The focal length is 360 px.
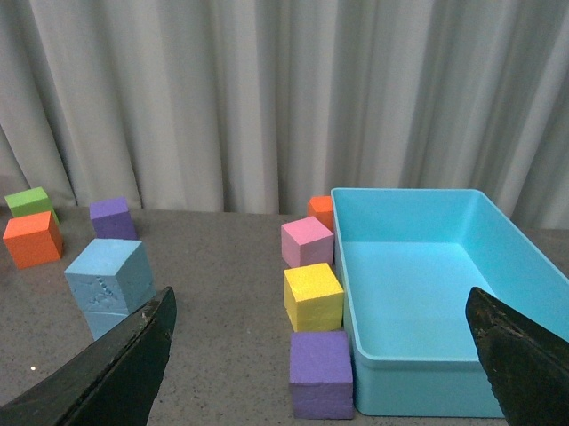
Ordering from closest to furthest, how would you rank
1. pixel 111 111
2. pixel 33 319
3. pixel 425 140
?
1. pixel 33 319
2. pixel 111 111
3. pixel 425 140

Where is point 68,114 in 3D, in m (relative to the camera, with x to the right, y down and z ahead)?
(-0.369, -0.175, 0.597)

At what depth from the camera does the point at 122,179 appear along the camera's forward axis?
0.681 metres

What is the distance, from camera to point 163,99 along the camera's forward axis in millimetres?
599

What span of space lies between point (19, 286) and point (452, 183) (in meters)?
0.737

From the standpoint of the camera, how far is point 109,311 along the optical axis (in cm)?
38.4

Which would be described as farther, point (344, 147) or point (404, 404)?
point (344, 147)

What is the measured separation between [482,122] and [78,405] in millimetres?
672

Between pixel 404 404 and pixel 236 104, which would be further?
pixel 236 104

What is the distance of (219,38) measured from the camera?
589 millimetres

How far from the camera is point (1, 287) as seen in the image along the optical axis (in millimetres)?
514

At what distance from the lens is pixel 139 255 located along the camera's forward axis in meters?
0.401

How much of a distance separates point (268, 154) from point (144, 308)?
57.5cm

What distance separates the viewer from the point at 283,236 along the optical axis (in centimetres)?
54.2

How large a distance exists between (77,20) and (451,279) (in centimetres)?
68.0

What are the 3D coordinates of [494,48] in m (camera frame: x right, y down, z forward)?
(0.317, -0.256, 0.530)

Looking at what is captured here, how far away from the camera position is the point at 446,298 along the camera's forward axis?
48.7cm
